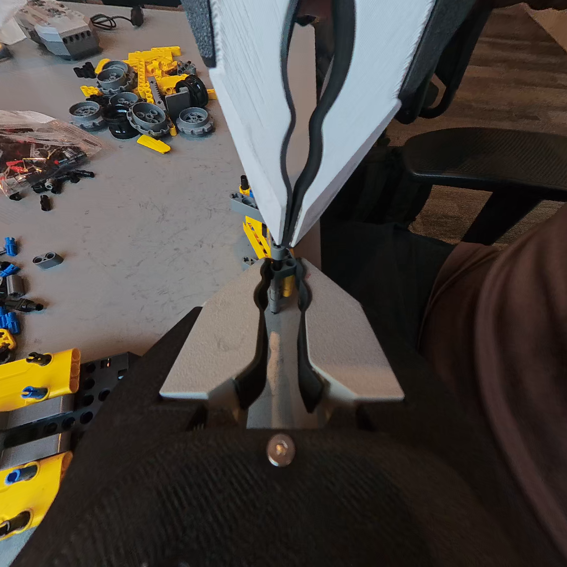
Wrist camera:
**Does the point at x=563, y=454 lie farther from the camera than the point at x=389, y=287? True or false?**
False.

**What's the camera's distance to the point at x=468, y=94?**
Approx. 1699 mm.

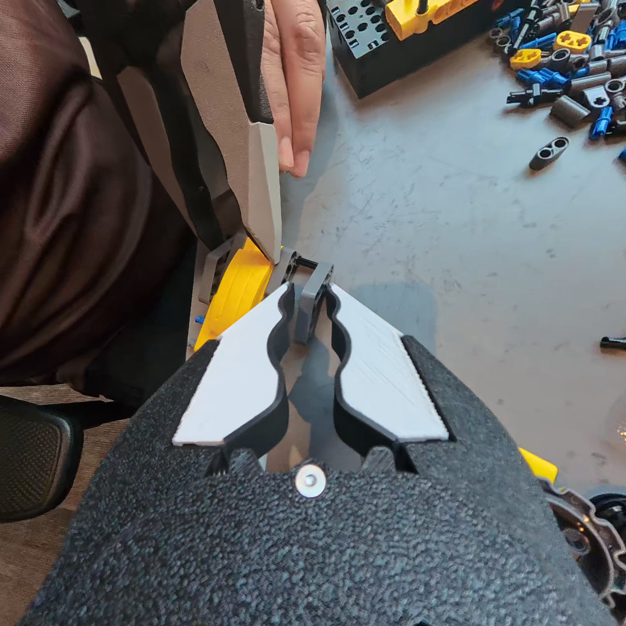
**Does the point at x=83, y=271 lie farther from the camera than the point at x=317, y=406? True or false?**
True.

**What's the camera's distance to the point at x=310, y=27?**
Approx. 117 mm.

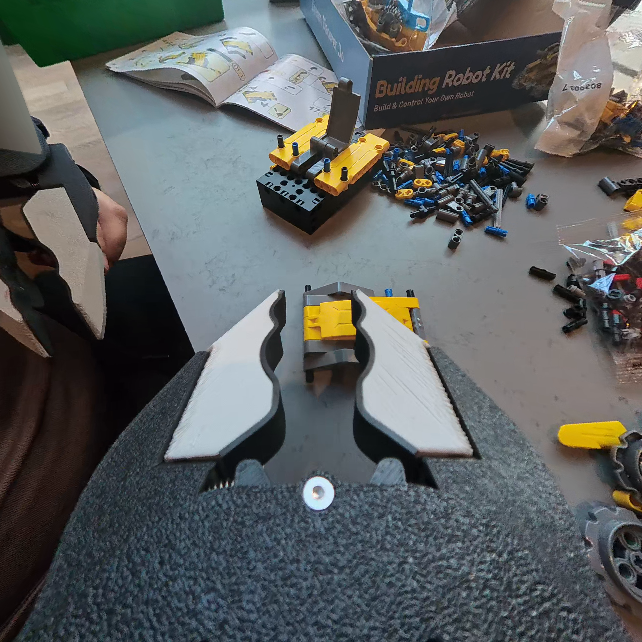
**Does the point at x=73, y=88 lie farther from the camera than the point at x=548, y=314? True or false?**
True.

**What's the camera's distance to the point at x=357, y=136?**
Approx. 239 mm.

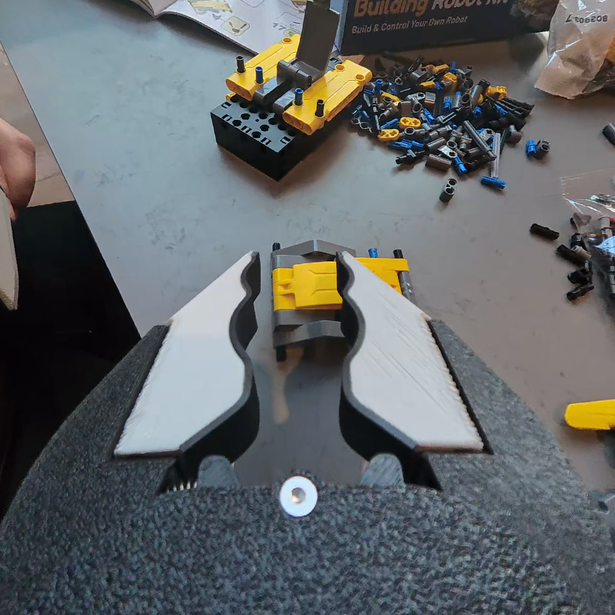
**Does the point at x=73, y=595 lie farther from the camera than the point at x=451, y=321? True or false?**
False.

**What's the camera's distance to the point at x=442, y=449?**
Approx. 65 mm.

